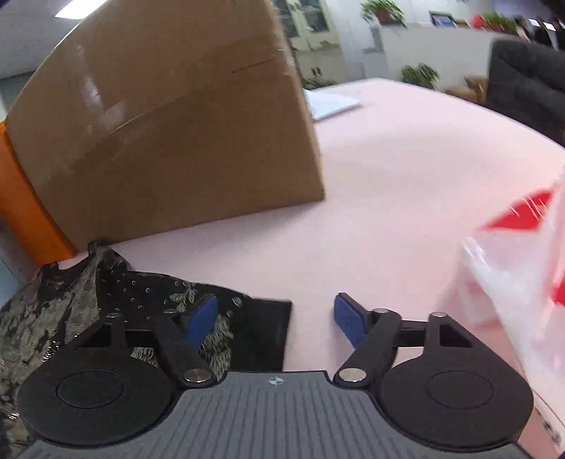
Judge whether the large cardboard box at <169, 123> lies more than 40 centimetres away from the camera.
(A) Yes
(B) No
B
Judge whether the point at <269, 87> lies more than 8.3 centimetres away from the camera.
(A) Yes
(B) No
A
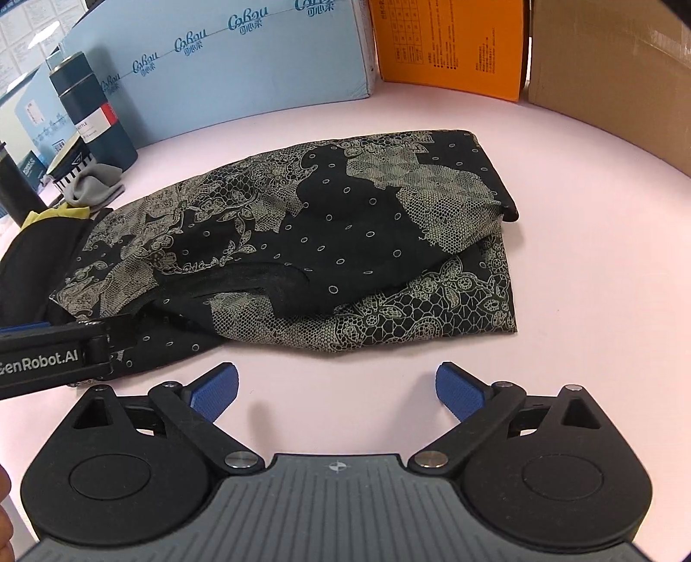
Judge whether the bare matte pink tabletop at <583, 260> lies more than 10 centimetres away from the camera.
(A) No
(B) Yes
B
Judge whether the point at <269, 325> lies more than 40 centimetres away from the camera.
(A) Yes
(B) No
B
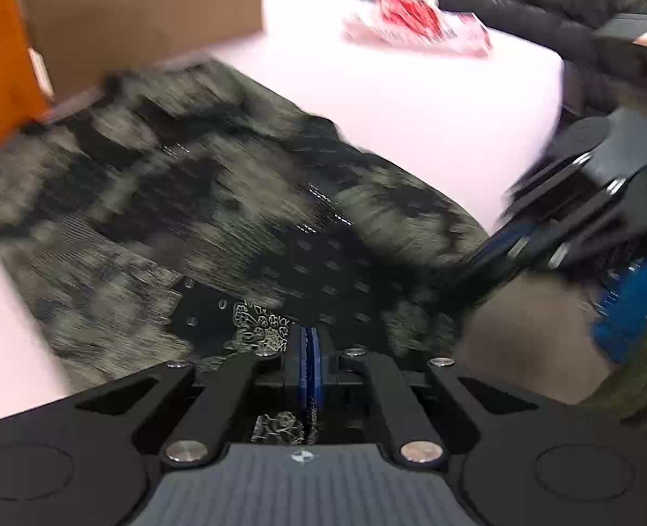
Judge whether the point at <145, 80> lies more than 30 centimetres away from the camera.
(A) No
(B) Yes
B
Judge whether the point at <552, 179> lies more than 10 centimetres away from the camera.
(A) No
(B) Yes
B
